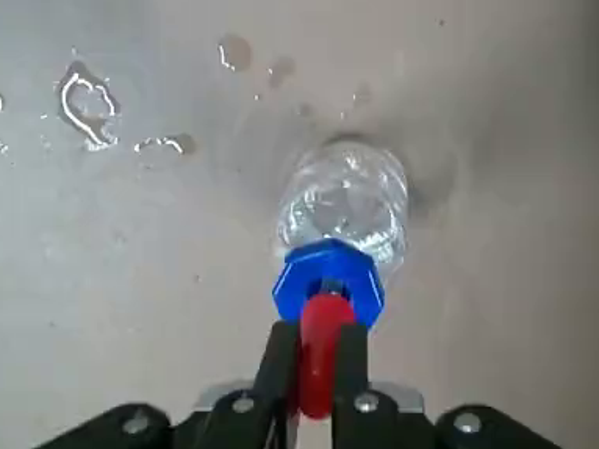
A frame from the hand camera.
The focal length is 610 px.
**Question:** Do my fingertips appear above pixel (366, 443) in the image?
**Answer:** yes

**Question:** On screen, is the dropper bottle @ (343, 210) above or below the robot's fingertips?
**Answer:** above

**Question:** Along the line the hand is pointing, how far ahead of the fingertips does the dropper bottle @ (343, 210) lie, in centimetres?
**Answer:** around 7.5 centimetres

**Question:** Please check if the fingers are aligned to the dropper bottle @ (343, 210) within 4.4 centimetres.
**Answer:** yes

